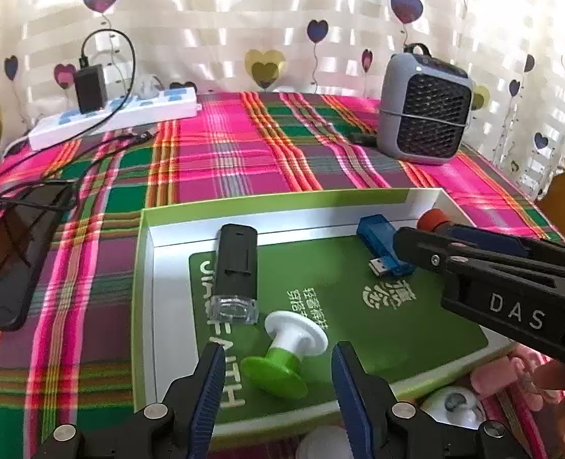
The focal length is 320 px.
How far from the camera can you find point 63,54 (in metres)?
0.35

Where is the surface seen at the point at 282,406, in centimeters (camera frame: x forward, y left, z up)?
(13.6, 0.0, -8.6)

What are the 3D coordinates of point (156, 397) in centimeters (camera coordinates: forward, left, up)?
(12.8, 6.2, -8.1)

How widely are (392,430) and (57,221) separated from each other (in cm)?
27.9

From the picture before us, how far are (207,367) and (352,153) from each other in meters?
0.30

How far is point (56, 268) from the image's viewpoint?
18.9cm

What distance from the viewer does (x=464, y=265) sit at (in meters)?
0.09

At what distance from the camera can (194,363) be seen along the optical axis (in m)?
0.15

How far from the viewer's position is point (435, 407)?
12.8cm

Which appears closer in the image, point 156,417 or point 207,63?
point 156,417

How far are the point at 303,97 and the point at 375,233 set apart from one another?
0.37 m

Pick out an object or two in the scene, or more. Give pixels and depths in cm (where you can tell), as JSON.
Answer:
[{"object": "green-and-white stopper", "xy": [284, 348], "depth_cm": 13.6}, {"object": "tray", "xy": [153, 280]}]

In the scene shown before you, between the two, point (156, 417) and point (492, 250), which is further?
point (492, 250)

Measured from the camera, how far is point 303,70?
0.50 metres

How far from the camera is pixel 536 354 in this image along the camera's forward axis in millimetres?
146

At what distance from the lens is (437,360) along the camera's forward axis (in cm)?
16.2

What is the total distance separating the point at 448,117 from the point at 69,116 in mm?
499
